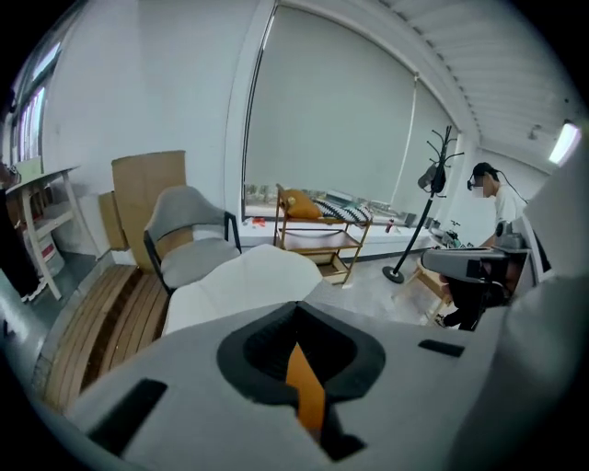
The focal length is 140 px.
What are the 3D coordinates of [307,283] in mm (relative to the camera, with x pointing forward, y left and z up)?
(778, -79, -272)

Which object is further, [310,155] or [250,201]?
[250,201]

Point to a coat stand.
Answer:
[426, 207]

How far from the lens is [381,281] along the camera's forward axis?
137.0cm

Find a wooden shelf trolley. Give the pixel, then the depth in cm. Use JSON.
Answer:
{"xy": [322, 235], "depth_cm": 116.5}

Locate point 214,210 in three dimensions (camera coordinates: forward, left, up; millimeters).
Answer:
(839, 526, 179)

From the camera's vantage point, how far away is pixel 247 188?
1133 millimetres

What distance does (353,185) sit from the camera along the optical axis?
1311mm

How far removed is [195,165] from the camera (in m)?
0.727

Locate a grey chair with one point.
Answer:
[189,238]

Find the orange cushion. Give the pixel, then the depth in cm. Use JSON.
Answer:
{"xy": [300, 205], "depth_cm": 72.0}

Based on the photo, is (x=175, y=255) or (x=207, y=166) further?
(x=207, y=166)

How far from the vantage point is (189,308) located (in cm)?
46.6

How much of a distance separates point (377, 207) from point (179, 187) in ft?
6.587

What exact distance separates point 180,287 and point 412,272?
93.71 inches

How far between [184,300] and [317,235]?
38.42 inches

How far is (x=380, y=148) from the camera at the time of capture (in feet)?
3.806

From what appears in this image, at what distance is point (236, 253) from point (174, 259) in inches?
14.17

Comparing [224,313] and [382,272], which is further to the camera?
[382,272]

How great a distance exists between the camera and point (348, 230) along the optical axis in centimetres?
136.3

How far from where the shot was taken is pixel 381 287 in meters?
1.279
